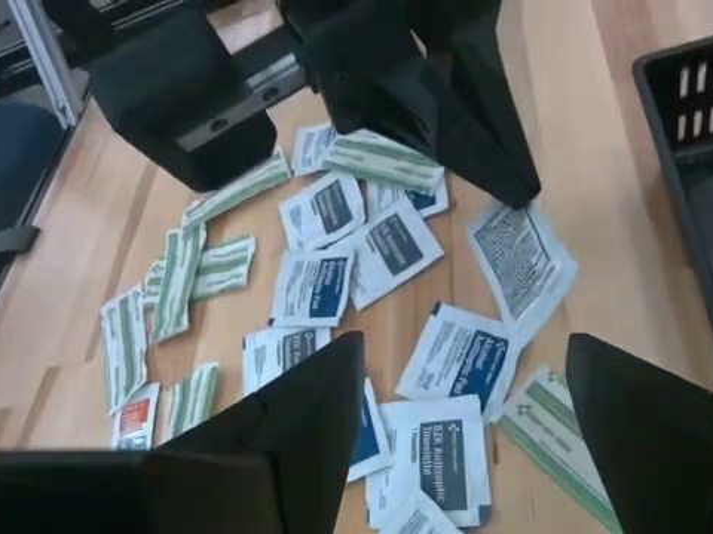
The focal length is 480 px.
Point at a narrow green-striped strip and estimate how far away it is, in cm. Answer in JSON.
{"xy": [574, 487], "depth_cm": 18.9}
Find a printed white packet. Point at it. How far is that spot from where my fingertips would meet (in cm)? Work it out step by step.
Where the fingertips would meet: pixel (466, 350), depth ≈ 10.9 cm
Printed white packet: pixel (323, 214), depth ≈ 30.5 cm
Forward = object depth − fingertip depth = 30.5 − 10.9 = 19.6 cm
Right of the fingertips ≈ -7.1 cm
Down from the fingertips ≈ -5.3 cm
Total distance = √(forward² + right² + down²) = √(19.6² + (-7.1)² + (-5.3)²) = 21.5 cm
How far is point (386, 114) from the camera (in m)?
0.18
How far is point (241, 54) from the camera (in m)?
0.16
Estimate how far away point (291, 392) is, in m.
0.07
